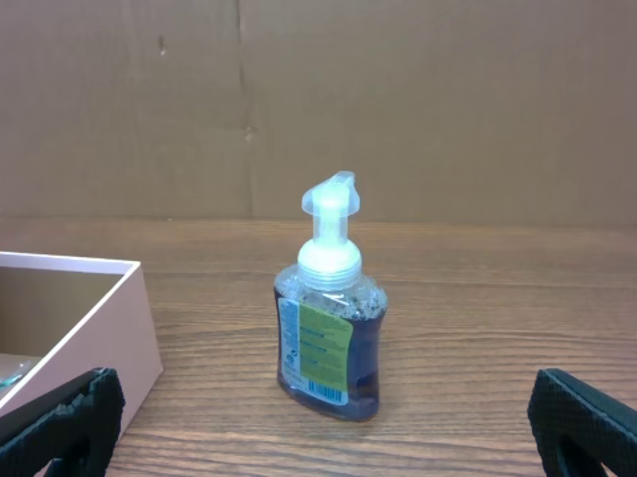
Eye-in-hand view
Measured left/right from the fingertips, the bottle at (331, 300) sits 0.006 m right.
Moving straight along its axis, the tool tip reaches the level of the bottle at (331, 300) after 0.163 m.
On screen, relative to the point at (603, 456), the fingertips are higher.
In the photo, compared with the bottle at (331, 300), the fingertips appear lower.
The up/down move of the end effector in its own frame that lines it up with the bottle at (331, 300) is 0.080 m down.
